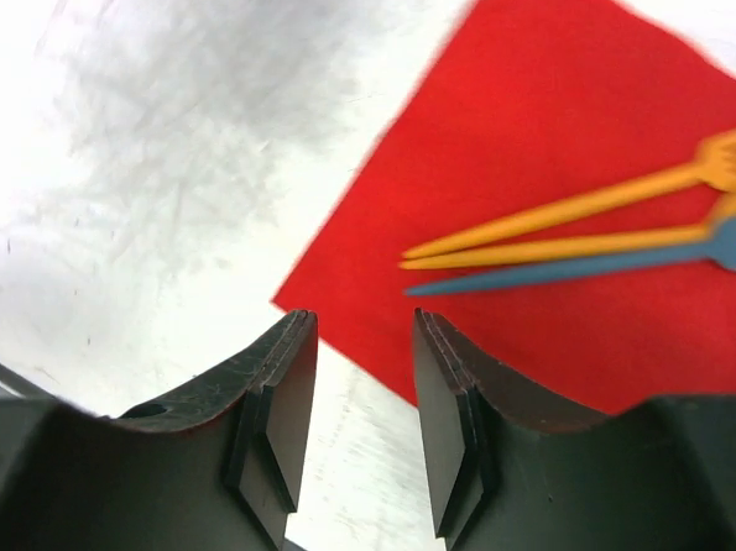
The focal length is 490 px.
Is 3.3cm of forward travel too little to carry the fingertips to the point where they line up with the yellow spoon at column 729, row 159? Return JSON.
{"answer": true}
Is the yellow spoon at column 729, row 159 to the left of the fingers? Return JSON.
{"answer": false}
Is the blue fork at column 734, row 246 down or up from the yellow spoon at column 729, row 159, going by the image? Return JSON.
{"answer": "down"}
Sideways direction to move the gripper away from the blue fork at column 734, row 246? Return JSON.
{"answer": "left"}
